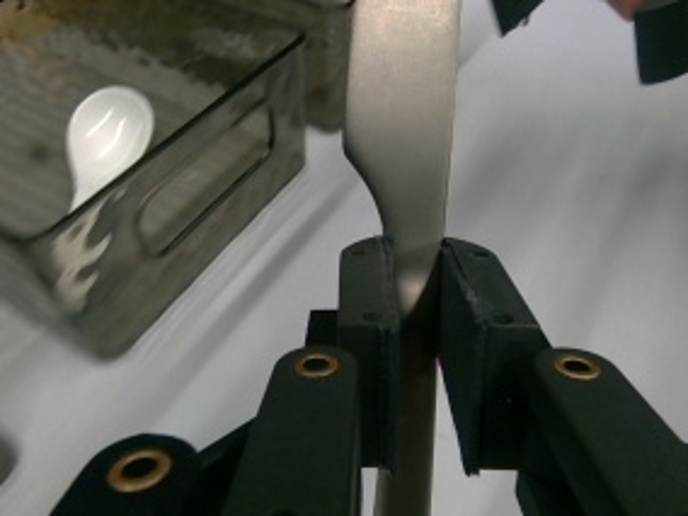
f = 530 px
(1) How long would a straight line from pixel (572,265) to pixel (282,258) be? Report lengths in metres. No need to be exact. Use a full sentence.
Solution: The real-world distance between pixel (572,265) and pixel (282,258) is approximately 0.14 metres.
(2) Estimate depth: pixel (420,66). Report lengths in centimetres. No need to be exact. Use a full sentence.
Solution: The range from the camera to pixel (420,66) is 9 centimetres.
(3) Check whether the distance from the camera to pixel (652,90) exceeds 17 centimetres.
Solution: yes
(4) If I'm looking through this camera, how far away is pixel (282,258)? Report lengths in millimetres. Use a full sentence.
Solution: Pixel (282,258) lies at roughly 254 millimetres from the camera.
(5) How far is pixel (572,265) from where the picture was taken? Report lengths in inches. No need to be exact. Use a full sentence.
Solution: The camera is separated from pixel (572,265) by 10 inches.
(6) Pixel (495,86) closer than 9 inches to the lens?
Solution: no
